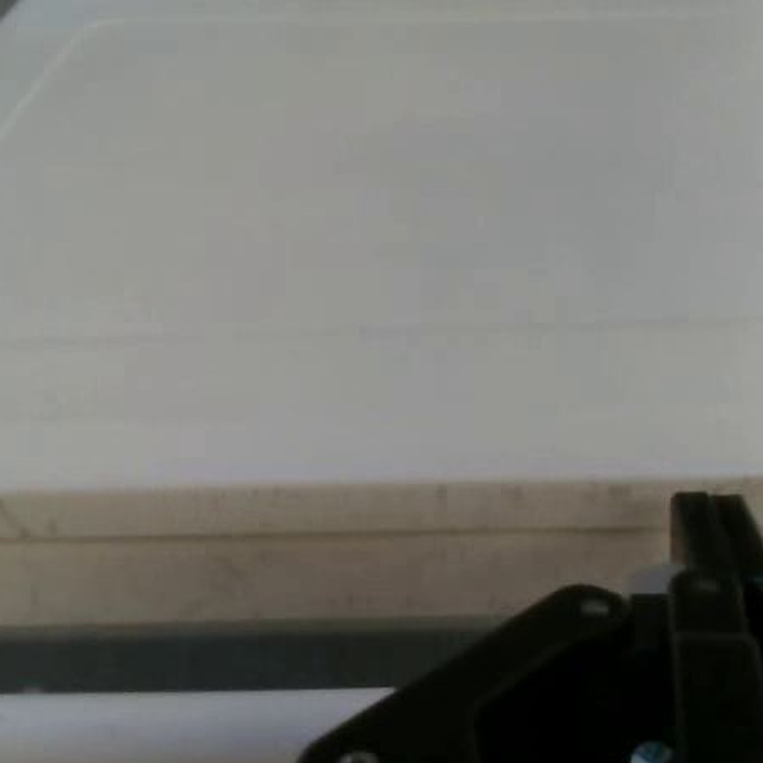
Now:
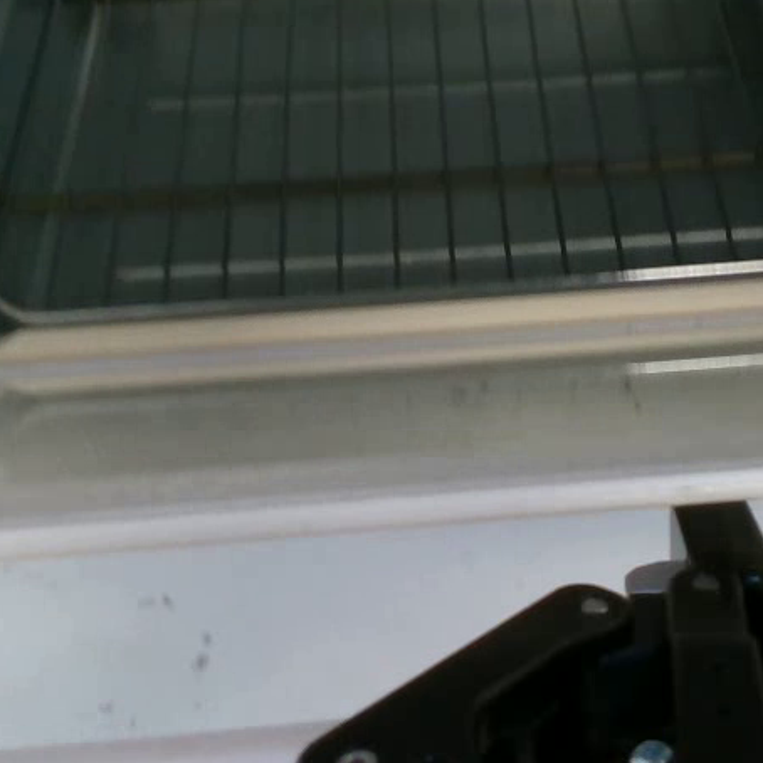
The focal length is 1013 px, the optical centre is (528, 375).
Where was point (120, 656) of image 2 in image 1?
out of view
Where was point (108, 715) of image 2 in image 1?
out of view
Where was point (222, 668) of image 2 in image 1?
out of view
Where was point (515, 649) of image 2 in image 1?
on the gripper
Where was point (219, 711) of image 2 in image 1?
out of view
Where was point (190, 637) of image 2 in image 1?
out of view
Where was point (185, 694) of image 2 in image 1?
out of view
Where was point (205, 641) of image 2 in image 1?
out of view
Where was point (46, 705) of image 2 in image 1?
out of view
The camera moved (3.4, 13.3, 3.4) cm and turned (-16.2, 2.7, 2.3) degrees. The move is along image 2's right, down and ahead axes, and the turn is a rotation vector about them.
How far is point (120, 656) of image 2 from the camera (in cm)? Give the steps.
Same point in image 1: out of view, so can't triangulate
Depth ≈ 36.0 cm
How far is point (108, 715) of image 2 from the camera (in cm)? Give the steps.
Same point in image 1: out of view, so can't triangulate
Depth ≈ 34.9 cm
